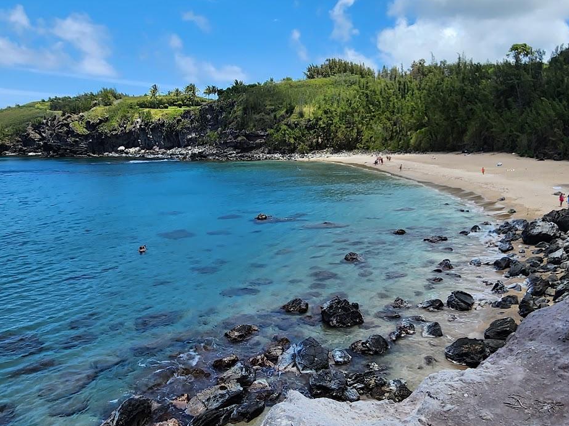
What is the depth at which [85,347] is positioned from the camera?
15.0m

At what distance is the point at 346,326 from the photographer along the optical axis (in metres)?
14.9

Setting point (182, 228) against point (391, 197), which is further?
point (391, 197)

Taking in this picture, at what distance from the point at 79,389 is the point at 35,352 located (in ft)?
10.1

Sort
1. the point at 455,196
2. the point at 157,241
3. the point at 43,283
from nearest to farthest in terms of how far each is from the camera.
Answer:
the point at 43,283 → the point at 157,241 → the point at 455,196

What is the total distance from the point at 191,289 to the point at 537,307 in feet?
43.9

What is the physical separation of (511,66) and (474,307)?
63262 millimetres

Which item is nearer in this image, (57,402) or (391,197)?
(57,402)

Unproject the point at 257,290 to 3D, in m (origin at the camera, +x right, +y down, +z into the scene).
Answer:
(-1.01, 3.20, 19.19)

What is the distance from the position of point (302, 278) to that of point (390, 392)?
9549 millimetres

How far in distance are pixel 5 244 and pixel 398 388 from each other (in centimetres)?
2680

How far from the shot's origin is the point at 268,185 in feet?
181

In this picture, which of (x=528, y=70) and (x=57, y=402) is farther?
(x=528, y=70)

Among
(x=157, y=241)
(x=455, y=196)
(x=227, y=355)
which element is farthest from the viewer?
(x=455, y=196)

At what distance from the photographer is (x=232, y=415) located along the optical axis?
10820mm

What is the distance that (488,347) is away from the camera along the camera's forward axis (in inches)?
480

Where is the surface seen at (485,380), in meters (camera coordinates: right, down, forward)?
(3.35, 2.76, 7.31)

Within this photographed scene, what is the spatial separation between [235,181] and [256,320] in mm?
45585

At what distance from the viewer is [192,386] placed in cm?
1246

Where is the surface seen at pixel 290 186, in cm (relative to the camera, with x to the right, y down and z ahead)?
(95, -323, 5299)

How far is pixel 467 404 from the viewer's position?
6767 millimetres

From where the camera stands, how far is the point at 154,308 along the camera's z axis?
1797 cm

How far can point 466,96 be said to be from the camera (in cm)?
7204
